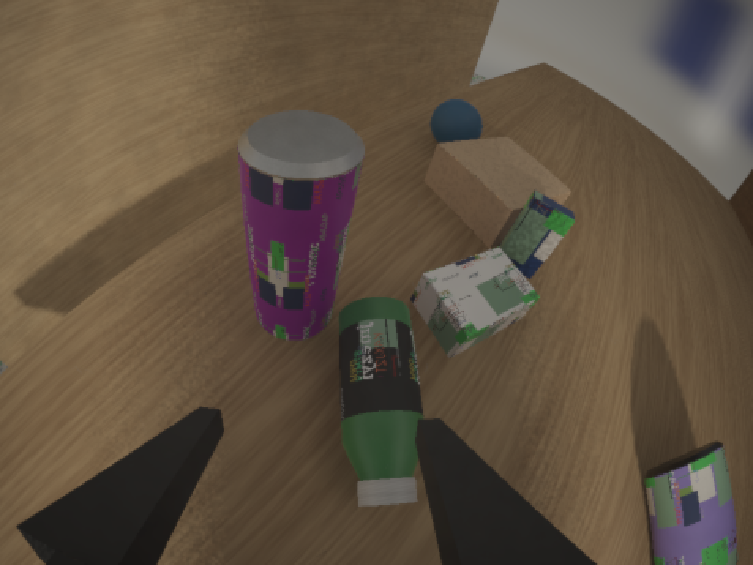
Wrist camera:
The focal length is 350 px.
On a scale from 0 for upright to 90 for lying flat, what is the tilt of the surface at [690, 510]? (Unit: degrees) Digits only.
29

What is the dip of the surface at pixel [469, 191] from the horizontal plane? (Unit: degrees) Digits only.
90

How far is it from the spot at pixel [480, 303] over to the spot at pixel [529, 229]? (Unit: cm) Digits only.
9.1

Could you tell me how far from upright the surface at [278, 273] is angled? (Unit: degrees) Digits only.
0

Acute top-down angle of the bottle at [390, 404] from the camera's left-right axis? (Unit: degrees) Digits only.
85

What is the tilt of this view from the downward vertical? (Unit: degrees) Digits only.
39

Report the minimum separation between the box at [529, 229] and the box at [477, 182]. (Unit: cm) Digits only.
0.5

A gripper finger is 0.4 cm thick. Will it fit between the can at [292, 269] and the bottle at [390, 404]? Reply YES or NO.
YES

